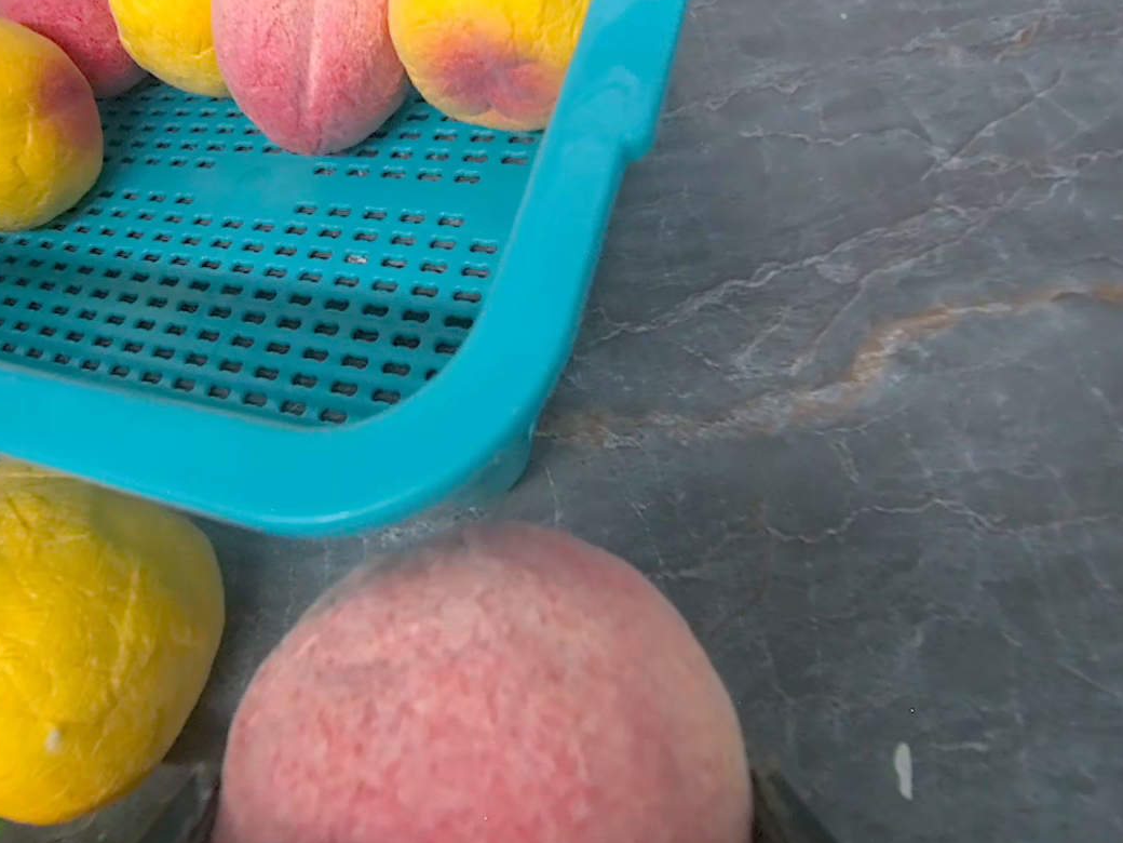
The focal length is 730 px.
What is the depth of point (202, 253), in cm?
27.7
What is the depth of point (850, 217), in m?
0.21
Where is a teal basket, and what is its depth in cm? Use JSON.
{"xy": [278, 335], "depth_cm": 24.6}
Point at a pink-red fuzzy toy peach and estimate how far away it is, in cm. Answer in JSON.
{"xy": [486, 803], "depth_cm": 7.1}
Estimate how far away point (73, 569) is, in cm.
15.2
